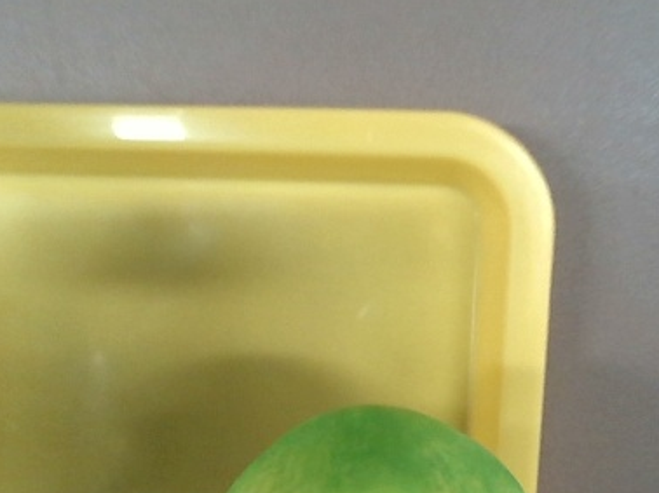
**Question:** depth from camera for point x=380, y=25
Use mm. Just the number.
**Answer:** 245

**Question:** Tell me if the tray @ x=525, y=229 is nearer to the camera than 100 mm. True or false?
**Answer:** false

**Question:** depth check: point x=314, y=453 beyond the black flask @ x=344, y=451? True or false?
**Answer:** not visible

